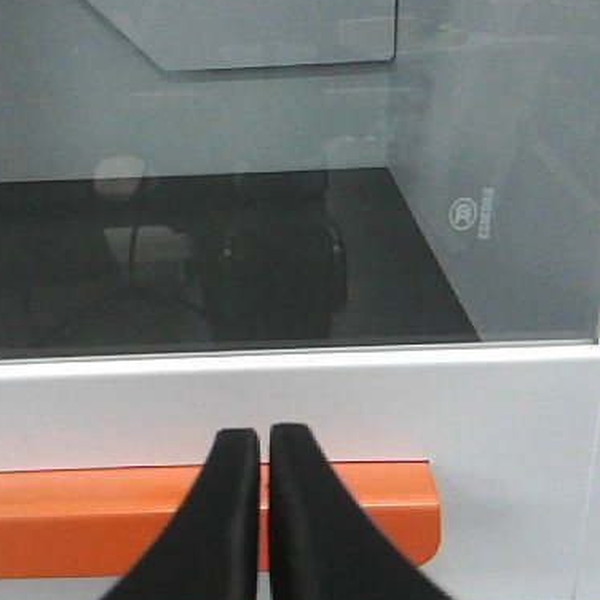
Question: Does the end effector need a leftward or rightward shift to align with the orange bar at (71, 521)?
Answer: Left

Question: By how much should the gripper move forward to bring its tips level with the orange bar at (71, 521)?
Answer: 10.4 cm

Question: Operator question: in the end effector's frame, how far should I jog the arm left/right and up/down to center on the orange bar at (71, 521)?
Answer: 5.8 cm left, 8.7 cm down

